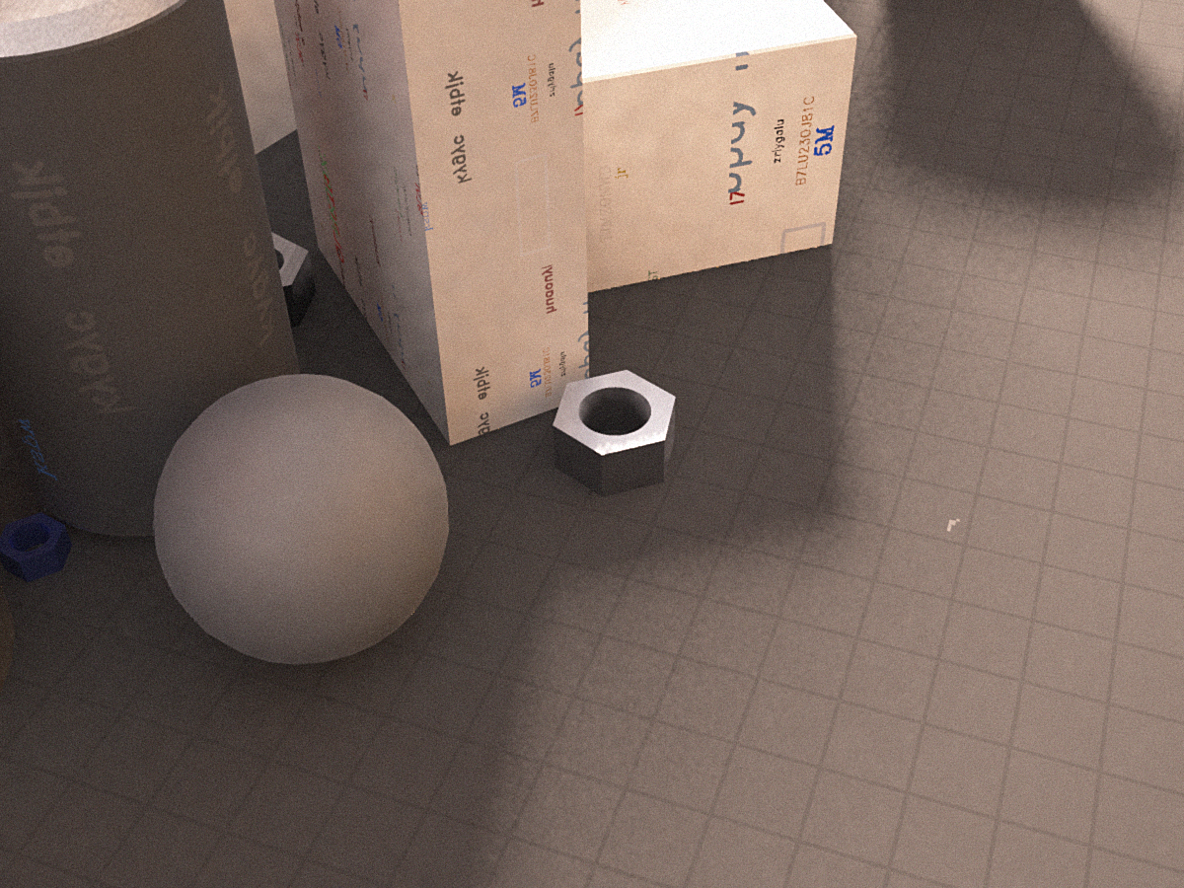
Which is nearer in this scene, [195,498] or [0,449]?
[195,498]

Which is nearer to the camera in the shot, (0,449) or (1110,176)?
(0,449)

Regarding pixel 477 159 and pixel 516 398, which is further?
pixel 516 398

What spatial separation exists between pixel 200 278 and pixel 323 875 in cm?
11.5

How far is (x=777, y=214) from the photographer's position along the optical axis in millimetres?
378

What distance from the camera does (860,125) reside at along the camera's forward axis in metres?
0.438

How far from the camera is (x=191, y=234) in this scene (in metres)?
0.269

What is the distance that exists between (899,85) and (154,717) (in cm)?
30.8

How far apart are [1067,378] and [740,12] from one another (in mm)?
123

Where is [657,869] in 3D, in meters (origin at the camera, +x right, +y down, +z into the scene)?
(0.012, 0.076, 0.252)

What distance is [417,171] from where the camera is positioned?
0.282m

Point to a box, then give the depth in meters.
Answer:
[709, 132], 0.354 meters

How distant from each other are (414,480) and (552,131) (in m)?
0.080

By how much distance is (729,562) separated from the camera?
306 mm

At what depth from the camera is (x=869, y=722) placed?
10.82 inches

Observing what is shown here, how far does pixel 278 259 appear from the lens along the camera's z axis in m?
0.373

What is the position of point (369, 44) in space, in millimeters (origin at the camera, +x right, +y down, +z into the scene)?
(-45, -80, 283)

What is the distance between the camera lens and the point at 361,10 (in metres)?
0.280
